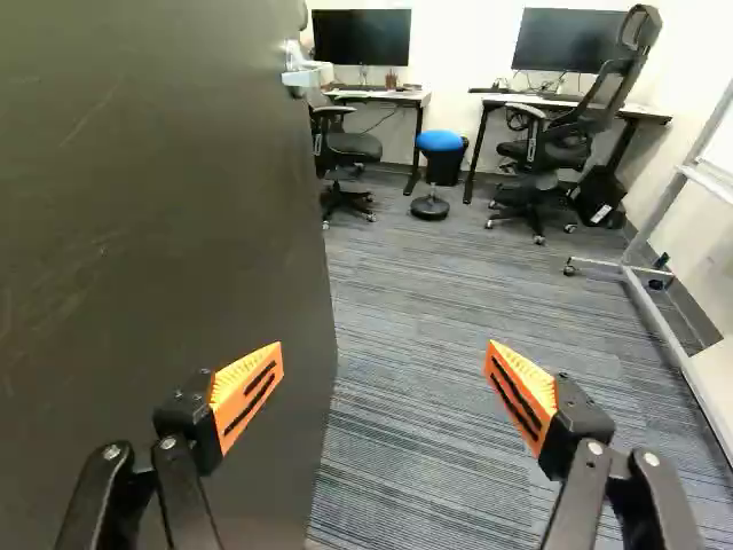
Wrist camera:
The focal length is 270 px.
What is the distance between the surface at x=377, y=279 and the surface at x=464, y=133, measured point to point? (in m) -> 1.92
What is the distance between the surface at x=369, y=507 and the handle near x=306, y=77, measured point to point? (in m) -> 1.08
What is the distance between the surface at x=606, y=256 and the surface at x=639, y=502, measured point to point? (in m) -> 2.30
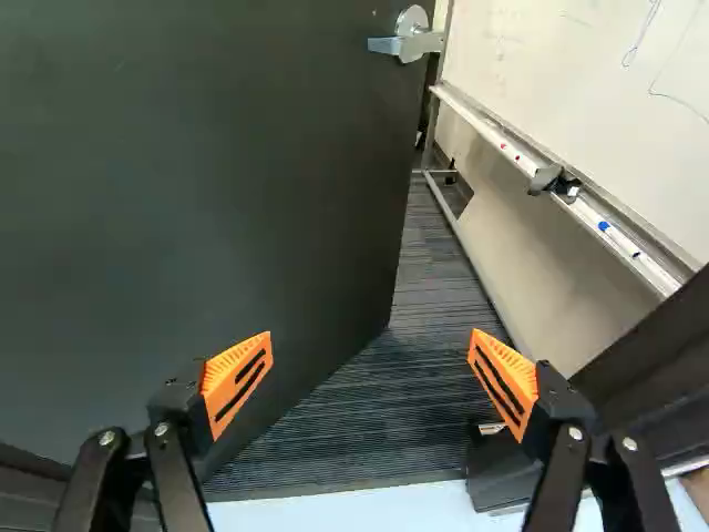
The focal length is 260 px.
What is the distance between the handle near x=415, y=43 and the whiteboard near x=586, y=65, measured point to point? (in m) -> 0.59
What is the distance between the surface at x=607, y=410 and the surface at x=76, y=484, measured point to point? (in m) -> 0.52
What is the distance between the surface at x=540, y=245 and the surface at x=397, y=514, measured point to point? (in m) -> 1.09
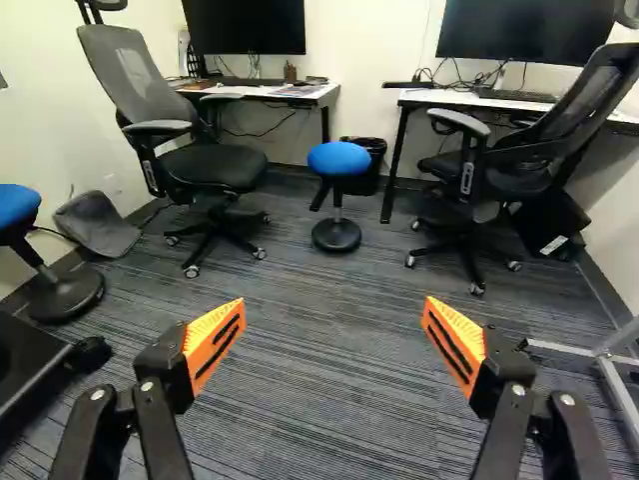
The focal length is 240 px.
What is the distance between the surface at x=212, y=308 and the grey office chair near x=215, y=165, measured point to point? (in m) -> 0.70
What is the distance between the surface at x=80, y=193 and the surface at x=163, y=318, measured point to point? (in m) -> 0.95
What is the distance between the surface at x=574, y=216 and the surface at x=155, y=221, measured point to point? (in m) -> 2.72
